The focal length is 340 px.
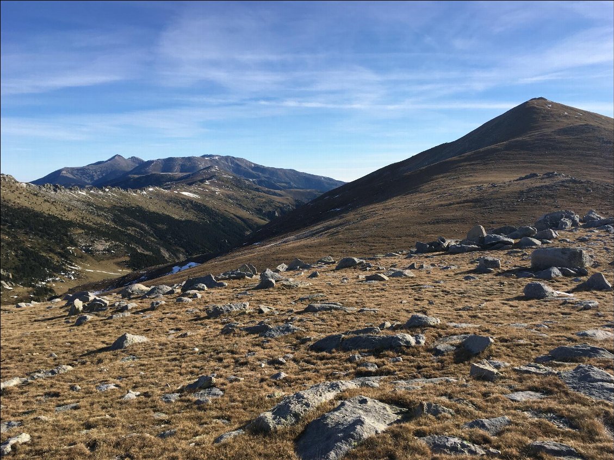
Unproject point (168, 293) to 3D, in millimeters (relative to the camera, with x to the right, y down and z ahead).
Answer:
(-17021, 7905, 41384)

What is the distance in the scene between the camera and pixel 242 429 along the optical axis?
12.7 m

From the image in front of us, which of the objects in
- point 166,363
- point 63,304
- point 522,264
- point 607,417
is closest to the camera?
point 607,417

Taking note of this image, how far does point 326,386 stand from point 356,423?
364 cm

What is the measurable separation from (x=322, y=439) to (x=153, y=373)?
12.7 m

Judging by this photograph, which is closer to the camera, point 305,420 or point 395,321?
point 305,420

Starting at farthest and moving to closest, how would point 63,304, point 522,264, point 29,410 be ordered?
point 63,304 → point 522,264 → point 29,410

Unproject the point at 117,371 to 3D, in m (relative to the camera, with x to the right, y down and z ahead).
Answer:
(-11.50, 8.66, 20.39)

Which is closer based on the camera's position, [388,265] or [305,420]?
[305,420]

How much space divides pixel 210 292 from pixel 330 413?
30.5 m

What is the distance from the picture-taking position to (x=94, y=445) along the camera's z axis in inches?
512

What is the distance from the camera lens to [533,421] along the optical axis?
1122cm

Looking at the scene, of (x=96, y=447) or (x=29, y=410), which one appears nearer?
(x=96, y=447)

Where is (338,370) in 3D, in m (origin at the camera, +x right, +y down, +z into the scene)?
(1.63, 7.25, 17.21)

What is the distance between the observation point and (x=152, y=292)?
41762 millimetres

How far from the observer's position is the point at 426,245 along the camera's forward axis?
2027 inches

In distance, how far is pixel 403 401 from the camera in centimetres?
1307

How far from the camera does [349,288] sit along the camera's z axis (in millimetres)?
34768

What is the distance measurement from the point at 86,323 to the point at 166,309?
23.0 ft

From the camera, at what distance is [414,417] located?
11.9 metres

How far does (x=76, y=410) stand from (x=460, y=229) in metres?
61.9

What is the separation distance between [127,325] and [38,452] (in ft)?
58.1

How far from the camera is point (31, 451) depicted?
13.2 meters
